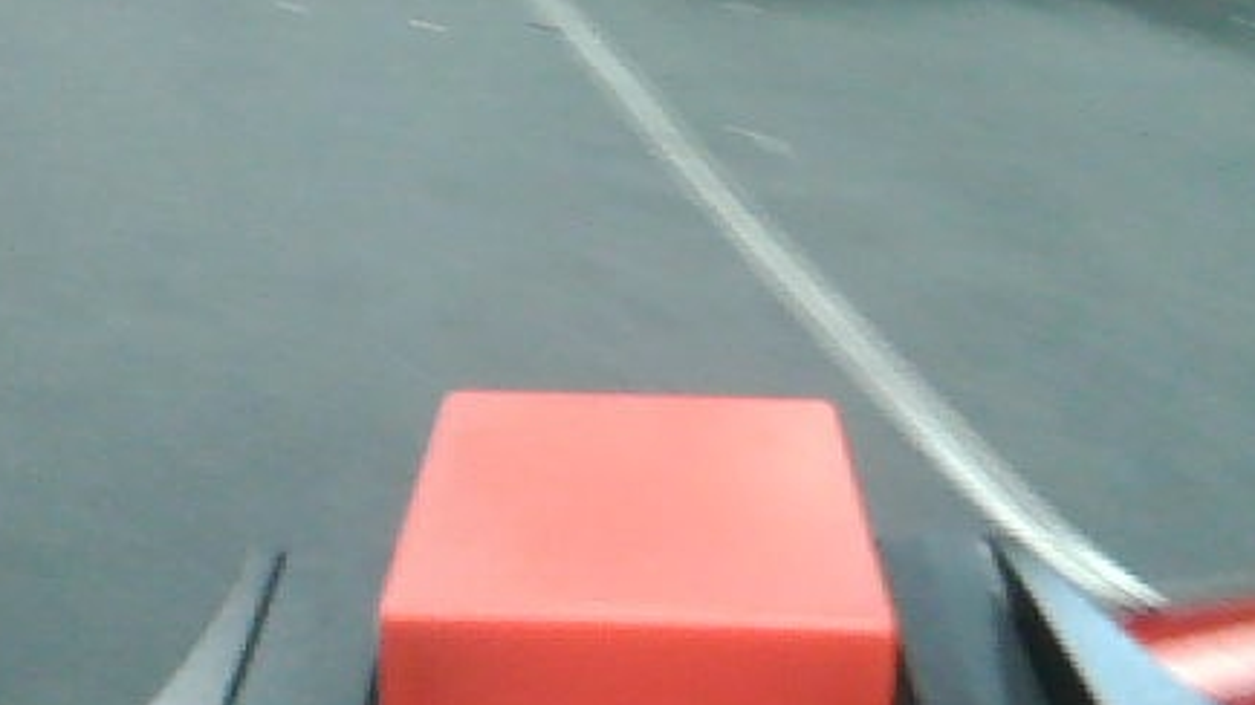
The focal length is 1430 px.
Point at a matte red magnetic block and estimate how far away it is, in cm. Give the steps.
Pixel: (637, 657)
Edges: (383, 691), (892, 691)
Span in the image = 892 - 383 = 509 px
Actual span ≈ 3.4 cm
Depth = focal length × actual span / span in the image = 1430 × 3.4 / 509 = 9.6 cm
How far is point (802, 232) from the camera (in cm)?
83.7
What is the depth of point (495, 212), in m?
0.810
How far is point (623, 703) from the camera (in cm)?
9.5
